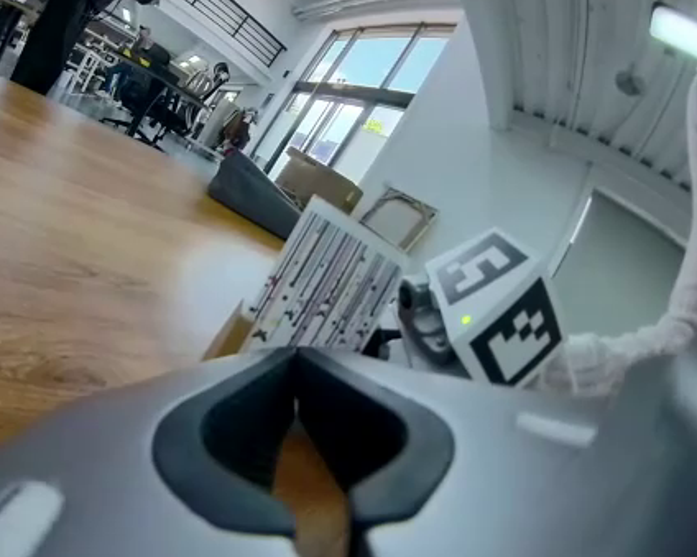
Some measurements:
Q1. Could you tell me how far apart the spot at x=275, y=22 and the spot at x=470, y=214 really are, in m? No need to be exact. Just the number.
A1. 6.2

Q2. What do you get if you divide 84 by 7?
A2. 84 divided by 7 is 12.

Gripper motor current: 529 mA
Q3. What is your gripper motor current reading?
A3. My gripper motor current reads 529 mA.

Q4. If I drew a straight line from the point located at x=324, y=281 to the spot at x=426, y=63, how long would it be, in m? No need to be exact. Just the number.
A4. 4.7

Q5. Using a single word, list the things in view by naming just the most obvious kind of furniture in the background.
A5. Chairs

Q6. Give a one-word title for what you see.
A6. Workspace

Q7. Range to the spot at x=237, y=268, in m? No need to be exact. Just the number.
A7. 0.3

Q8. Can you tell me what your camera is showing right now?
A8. A tilted view over my gripper shows a wooden surface, a striped white box-like object, a cube with black and white markers, and a bright room with tall windows and desks behind.

